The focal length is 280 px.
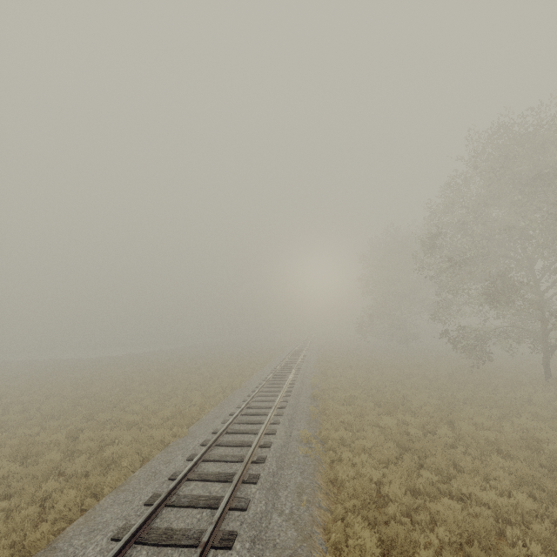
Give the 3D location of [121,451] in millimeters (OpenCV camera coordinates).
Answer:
(-5623, 6184, 9969)

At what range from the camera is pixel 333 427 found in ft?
37.8

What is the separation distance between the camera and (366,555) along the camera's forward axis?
5.26m

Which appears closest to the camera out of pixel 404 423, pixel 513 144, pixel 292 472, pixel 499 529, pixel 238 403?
pixel 499 529

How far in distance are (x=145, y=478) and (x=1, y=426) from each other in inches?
432

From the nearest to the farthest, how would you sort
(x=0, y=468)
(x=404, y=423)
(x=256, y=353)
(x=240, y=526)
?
(x=240, y=526) → (x=0, y=468) → (x=404, y=423) → (x=256, y=353)

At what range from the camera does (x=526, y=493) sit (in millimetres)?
7234

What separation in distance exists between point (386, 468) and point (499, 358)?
1133 inches

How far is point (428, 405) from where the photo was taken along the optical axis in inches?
546

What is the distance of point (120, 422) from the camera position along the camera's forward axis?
13.2m

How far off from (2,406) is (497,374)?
33.6m

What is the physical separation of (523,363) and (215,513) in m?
30.4

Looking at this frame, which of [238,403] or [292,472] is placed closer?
[292,472]

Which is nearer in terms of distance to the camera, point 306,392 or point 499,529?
point 499,529

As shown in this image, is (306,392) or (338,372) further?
(338,372)

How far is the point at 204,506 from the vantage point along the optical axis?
6438 mm

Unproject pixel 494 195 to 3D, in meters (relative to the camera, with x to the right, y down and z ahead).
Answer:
(14.26, -5.48, 18.36)

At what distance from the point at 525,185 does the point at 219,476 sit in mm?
21306

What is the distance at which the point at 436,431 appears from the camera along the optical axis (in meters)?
11.8

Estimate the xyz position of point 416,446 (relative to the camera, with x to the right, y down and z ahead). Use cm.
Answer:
(468, 571, 945)

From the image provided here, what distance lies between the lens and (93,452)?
10188 mm
